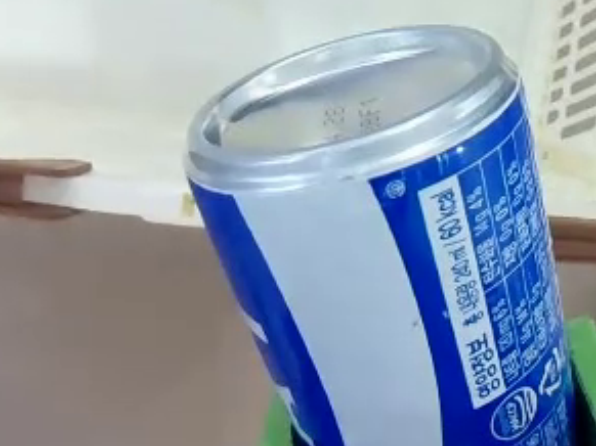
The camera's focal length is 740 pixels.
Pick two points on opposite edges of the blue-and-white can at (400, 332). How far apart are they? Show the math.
Real size: about 4.5 cm
Opposite edges: (263, 358), (559, 303)
Size in the image = sqrt((559 - 263)^2 + (358 - 303)^2) = 301 px
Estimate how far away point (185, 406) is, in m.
0.386
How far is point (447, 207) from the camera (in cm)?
9.1
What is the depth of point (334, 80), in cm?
10.9
